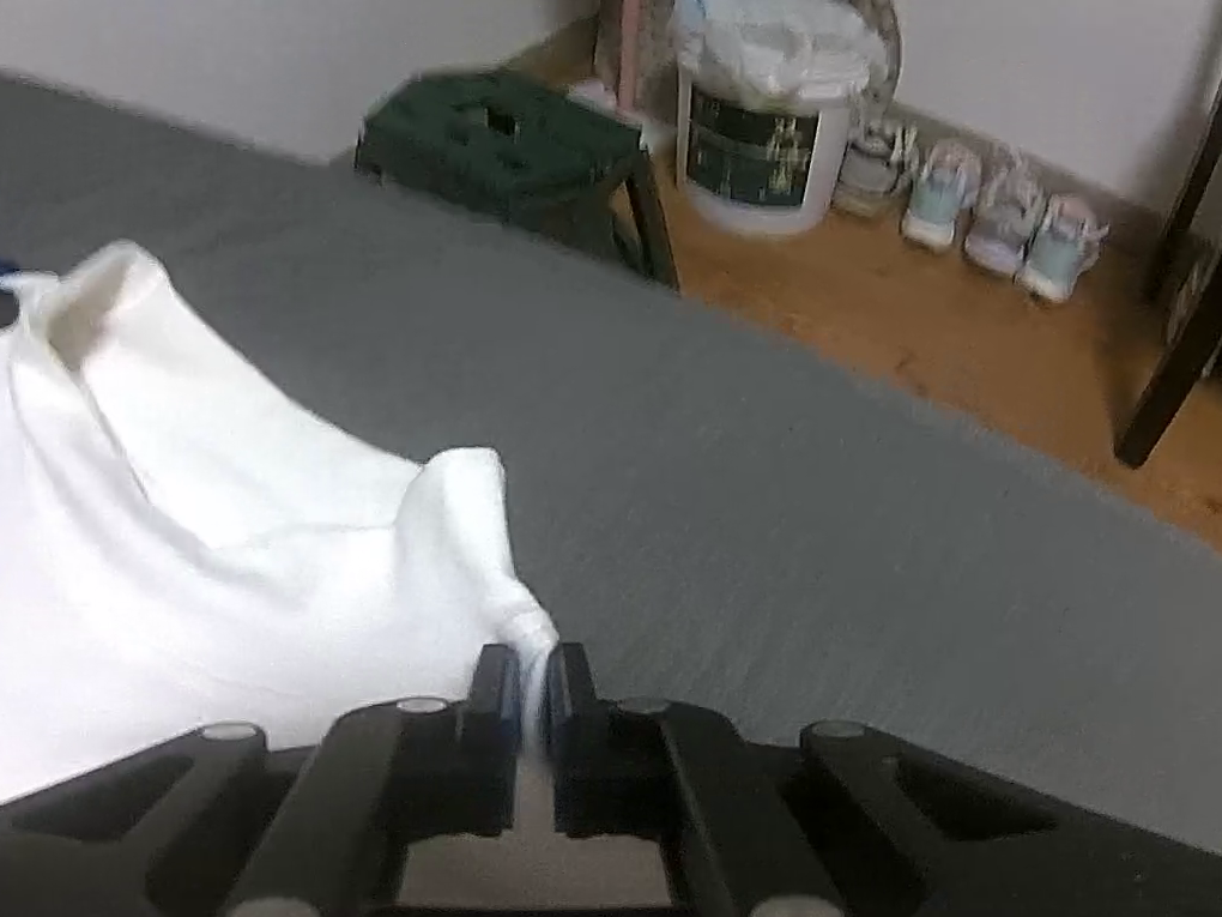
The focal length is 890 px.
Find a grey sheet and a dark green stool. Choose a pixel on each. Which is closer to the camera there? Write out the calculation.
Grey sheet: at (763, 535), depth ≈ 20.0 cm
Dark green stool: at (504, 145), depth ≈ 76.4 cm
Comparison: 20.0 < 76.4
Answer: grey sheet
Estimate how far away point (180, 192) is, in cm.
31.0
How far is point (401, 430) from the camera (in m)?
0.225
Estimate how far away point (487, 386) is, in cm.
23.4
